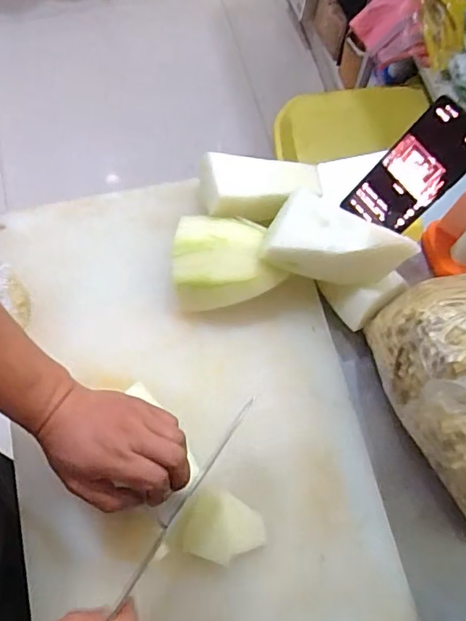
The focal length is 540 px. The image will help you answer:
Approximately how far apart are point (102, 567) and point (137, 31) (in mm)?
1704

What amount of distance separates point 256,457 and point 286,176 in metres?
0.308

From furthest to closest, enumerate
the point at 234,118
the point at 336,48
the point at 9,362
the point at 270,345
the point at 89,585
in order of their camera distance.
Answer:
the point at 234,118 → the point at 336,48 → the point at 270,345 → the point at 89,585 → the point at 9,362

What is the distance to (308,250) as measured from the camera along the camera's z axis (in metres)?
0.547

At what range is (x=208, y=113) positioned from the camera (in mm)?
1819

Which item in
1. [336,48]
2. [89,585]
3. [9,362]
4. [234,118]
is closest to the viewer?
[9,362]

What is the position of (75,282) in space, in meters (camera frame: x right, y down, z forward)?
(-0.175, -0.031, 0.604)

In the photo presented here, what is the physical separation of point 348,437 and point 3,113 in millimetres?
1694

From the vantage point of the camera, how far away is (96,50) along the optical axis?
1.751m

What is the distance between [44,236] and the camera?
2.023 ft

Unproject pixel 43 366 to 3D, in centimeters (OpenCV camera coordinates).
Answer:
(-16.1, 4.8, 46.1)

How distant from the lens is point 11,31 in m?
1.725

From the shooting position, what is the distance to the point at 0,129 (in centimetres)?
181.5

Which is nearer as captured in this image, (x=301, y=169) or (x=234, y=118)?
(x=301, y=169)

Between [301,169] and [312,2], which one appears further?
[312,2]

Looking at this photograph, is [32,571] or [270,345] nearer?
[32,571]

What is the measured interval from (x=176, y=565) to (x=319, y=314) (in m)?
0.291

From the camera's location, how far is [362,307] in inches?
22.59

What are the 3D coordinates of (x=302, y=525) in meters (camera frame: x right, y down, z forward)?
(0.068, 0.211, 0.524)

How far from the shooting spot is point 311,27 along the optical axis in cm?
167.6

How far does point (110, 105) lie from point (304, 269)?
1.469 metres

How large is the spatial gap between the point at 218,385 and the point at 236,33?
1610mm

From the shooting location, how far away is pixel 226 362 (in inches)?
22.56
